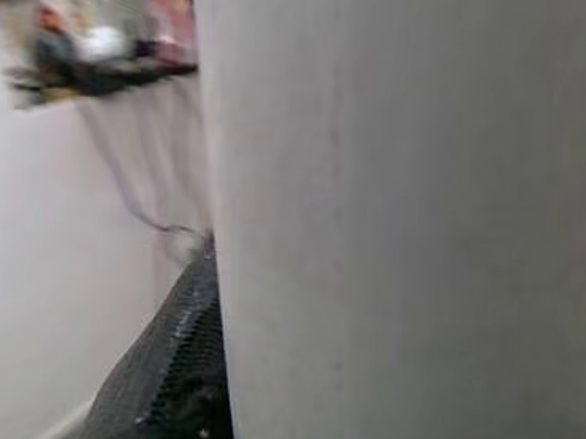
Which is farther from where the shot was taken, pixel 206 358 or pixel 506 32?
pixel 206 358

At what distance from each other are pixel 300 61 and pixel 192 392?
1.30 inches

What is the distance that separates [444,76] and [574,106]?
0.035ft

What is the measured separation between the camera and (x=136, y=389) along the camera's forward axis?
0.064m

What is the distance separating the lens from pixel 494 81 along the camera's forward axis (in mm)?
47

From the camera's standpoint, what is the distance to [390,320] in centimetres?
5.6

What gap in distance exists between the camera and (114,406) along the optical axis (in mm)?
63

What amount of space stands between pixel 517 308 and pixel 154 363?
3.5cm

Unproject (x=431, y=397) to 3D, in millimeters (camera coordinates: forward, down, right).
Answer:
(55, 15, 12)

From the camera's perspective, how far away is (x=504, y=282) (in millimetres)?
54

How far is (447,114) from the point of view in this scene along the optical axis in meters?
0.049

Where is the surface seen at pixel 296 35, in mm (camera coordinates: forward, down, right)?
(50, -15, 0)

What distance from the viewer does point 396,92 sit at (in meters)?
0.049

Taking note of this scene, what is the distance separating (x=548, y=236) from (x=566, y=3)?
0.74 inches

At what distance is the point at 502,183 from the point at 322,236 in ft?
0.052

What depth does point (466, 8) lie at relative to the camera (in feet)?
0.149

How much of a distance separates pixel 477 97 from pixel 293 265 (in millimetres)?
21

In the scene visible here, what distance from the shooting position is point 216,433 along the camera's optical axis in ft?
0.206

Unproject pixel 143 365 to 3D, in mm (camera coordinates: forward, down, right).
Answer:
(66, 14, -15)
